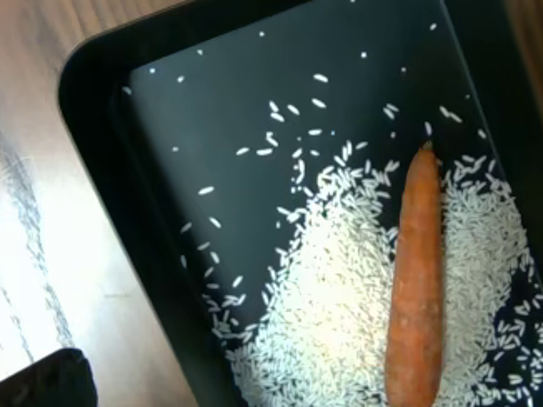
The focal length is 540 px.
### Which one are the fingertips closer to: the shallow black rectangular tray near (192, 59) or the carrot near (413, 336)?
closer: the carrot

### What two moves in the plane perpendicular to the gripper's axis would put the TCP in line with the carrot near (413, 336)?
3.4 cm right, then 10.4 cm down

